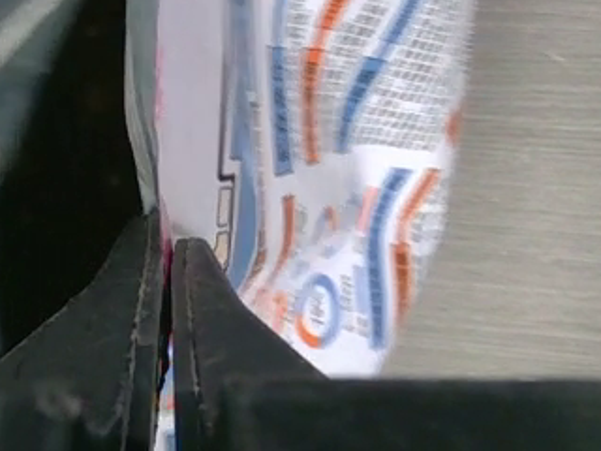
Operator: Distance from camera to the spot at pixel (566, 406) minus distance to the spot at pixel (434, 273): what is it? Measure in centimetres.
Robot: -39.7
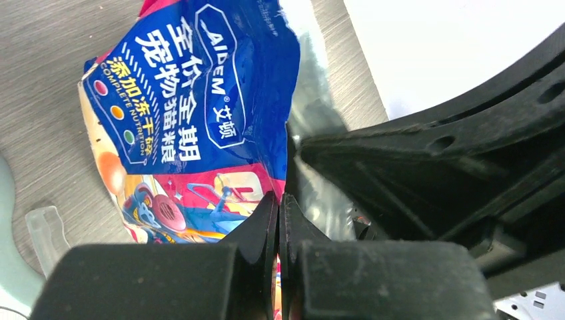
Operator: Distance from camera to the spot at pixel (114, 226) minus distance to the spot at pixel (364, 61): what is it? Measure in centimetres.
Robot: -24.1
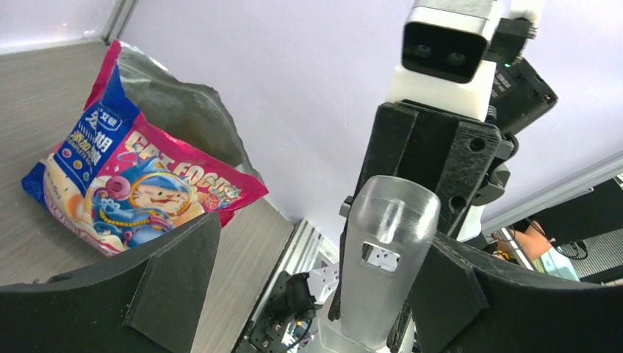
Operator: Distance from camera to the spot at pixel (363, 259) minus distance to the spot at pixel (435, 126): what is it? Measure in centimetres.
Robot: -8.4
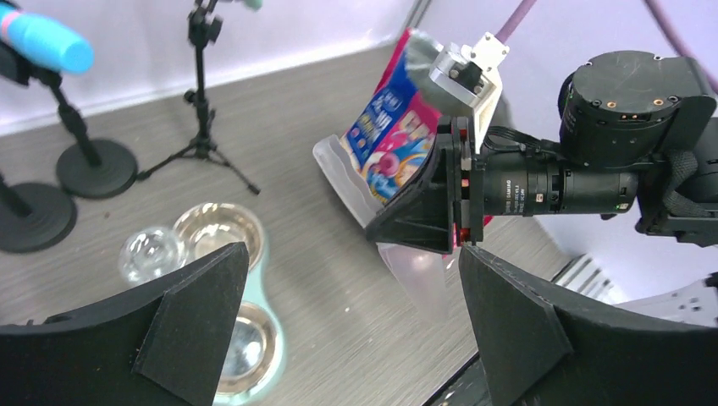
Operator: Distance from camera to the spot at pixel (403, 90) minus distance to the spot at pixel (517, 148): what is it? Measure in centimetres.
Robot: 18.0
